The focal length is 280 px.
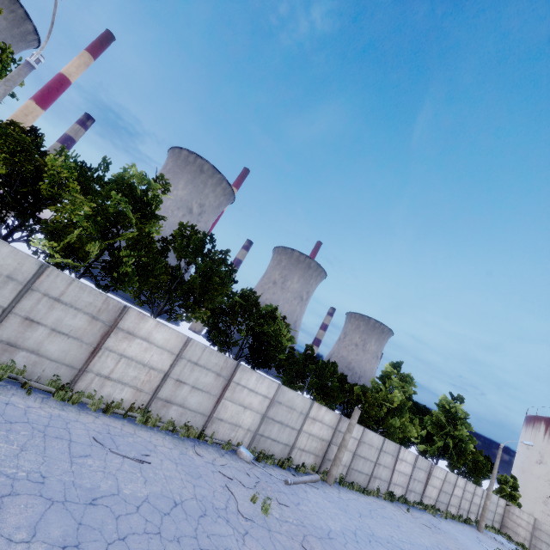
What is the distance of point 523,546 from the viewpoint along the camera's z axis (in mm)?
31875

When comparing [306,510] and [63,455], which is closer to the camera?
[63,455]

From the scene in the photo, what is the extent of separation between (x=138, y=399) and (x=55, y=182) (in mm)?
10632

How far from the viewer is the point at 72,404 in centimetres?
965

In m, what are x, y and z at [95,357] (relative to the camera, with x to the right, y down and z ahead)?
(-6.98, 3.23, 10.72)

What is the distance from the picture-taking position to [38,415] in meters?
8.13

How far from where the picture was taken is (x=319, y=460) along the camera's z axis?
17.5m

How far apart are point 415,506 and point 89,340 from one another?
28.5 metres

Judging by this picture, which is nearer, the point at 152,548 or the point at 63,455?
the point at 152,548

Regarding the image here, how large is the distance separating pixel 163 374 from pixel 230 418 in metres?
4.38

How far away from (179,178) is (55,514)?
3241 inches

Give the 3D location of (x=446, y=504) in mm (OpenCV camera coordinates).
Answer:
(16901, 22662, 27109)

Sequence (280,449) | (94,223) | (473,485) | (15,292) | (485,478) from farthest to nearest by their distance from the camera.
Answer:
(485,478)
(473,485)
(280,449)
(94,223)
(15,292)

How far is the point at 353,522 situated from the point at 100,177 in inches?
851

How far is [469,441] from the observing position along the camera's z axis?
30.3m

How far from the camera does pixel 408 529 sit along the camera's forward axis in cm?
1648

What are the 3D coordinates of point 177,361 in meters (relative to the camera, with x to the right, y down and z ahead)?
(-4.39, 3.88, 12.37)

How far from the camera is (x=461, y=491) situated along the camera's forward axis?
95.0ft

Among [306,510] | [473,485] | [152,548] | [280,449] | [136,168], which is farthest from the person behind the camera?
[473,485]

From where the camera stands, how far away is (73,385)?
406 inches

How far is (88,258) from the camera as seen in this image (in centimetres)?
1413

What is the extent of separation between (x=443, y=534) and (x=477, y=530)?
14.2 m
